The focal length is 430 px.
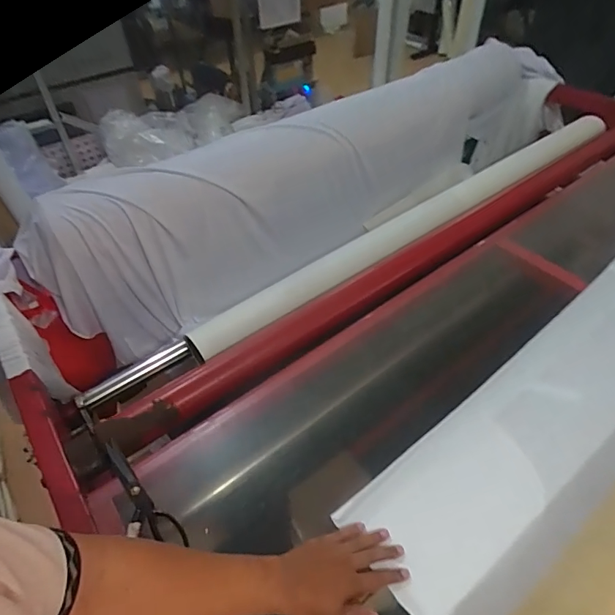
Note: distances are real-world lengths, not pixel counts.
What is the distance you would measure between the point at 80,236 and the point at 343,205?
2.623ft

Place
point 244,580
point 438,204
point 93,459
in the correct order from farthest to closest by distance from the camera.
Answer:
1. point 438,204
2. point 93,459
3. point 244,580

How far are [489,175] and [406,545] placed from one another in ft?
3.816

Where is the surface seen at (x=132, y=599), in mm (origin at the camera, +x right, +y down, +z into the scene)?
(-157, 261, 386)

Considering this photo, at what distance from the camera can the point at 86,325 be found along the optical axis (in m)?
1.195

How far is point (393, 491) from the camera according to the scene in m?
0.652

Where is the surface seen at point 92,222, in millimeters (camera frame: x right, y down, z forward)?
(-524, -206, 1055)

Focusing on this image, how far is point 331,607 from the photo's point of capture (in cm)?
52.0

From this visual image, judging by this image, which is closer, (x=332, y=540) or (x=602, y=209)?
(x=332, y=540)

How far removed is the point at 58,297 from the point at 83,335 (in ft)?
0.414

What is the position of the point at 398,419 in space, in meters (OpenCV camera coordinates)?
(0.241, 0.297, 1.145)

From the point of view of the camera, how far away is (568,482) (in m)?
0.663

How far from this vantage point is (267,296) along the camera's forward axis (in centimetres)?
103.1

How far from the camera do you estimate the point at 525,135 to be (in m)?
2.040

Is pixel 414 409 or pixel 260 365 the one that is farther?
pixel 414 409

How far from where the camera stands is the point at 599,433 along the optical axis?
28.29 inches

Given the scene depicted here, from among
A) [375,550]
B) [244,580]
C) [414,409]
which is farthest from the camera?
[414,409]

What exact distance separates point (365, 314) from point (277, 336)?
20.2 cm

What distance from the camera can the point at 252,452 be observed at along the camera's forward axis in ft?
2.844

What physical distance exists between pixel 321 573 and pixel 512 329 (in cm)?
101.7

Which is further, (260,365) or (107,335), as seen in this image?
(107,335)

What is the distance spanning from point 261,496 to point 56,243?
802 millimetres

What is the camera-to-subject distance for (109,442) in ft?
2.410
